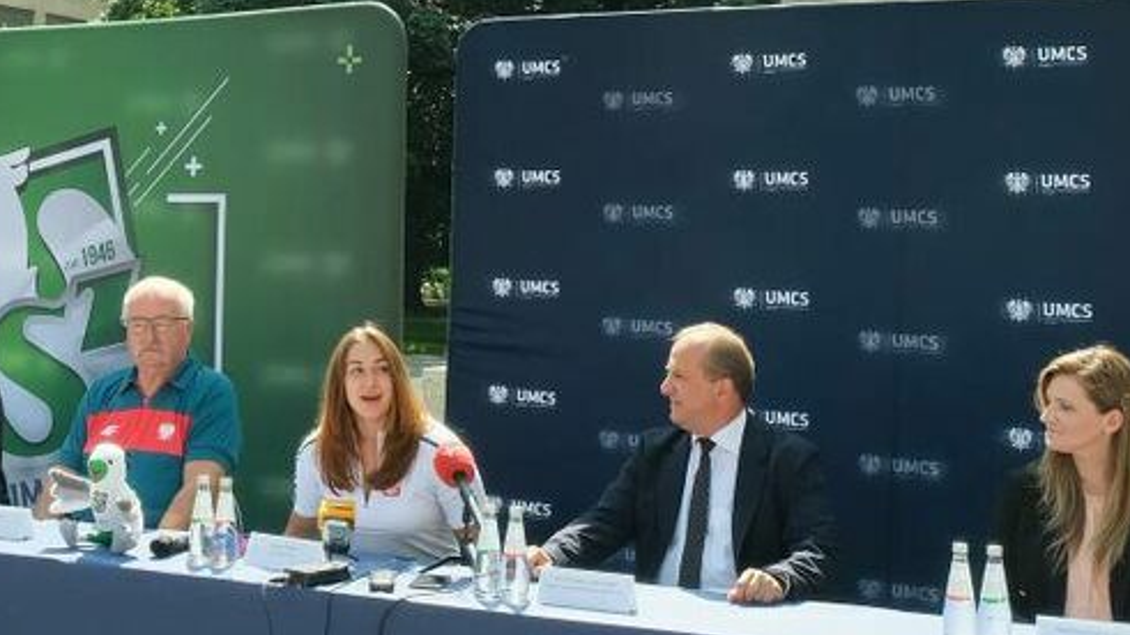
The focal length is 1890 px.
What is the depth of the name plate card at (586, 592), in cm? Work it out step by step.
Endpoints: (536, 587), (637, 596)
Actual size: about 21.5 cm
Size in pixels = sqrt((637 - 536)^2 + (596 - 587)^2) = 101 px
Depth = focal length * actual size / size in pixels = 1890 * 21.5 / 101 = 402.3 cm
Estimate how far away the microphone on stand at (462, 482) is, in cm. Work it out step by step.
Endpoints: (442, 443), (474, 548)
Actual size: about 31.2 cm
Size in pixels = sqrt((474 - 442)^2 + (548 - 443)^2) = 110 px
Depth = focal length * actual size / size in pixels = 1890 * 31.2 / 110 = 536.1 cm
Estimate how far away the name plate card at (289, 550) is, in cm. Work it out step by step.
Endpoints: (244, 553), (327, 558)
Actual size: about 19.9 cm
Size in pixels = sqrt((327 - 244)^2 + (558 - 553)^2) = 83 px
Depth = focal length * actual size / size in pixels = 1890 * 19.9 / 83 = 453.1 cm
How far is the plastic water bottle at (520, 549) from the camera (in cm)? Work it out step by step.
Endpoints: (524, 502), (515, 611)
Actual size: about 23.4 cm
Size in pixels = sqrt((524 - 515)^2 + (611 - 502)^2) = 109 px
Depth = focal length * actual size / size in pixels = 1890 * 23.4 / 109 = 405.7 cm
